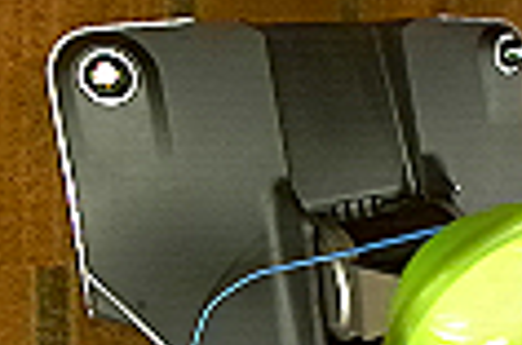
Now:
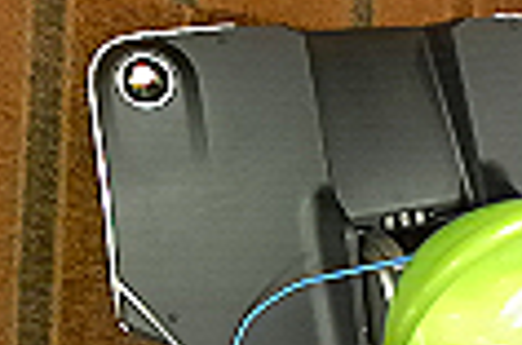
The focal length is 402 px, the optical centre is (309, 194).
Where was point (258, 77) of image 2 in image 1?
[220, 74]
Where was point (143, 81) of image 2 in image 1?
[105, 77]
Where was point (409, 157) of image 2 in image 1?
[359, 150]
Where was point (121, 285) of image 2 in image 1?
[90, 276]
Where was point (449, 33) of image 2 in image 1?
[398, 33]
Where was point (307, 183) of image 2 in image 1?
[267, 177]
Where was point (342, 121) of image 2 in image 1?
[299, 116]
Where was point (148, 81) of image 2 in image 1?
[110, 77]
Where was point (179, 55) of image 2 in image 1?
[140, 51]
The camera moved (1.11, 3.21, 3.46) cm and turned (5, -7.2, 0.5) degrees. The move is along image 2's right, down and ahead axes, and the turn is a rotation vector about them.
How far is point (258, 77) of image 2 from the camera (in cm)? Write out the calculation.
In image 1: (220, 74)
Lens distortion: small
Without the rotation = (220, 74) rotated by (-5, 7.2, -0.5) degrees = (272, 114)
Disparity in y = 114 − 77 = 37 px
Pixels from centre = 114 − 194 = -80 px
Depth = (focal length × move down − pixels from centre × move ahead) ÷ disparity = (402 × 3.21 − (-80) × 3.46) ÷ 37 = (1290.42 − (-276.8)) ÷ 37 = 1567.22 ÷ 37 = 42.4 cm
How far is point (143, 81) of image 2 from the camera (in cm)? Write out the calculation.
In image 1: (105, 77)
Lens distortion: small
Without the rotation = (105, 77) rotated by (-5, 7.2, -0.5) degrees = (168, 121)
Disparity in y = 121 − 81 = 40 px
Pixels from centre = 121 − 194 = -73 px
Depth = (focal length × move down − pixels from centre × move ahead) ÷ disparity = (402 × 3.21 − (-73) × 3.46) ÷ 40 = (1290.42 − (-252.58)) ÷ 40 = 1543 ÷ 40 = 38.6 cm
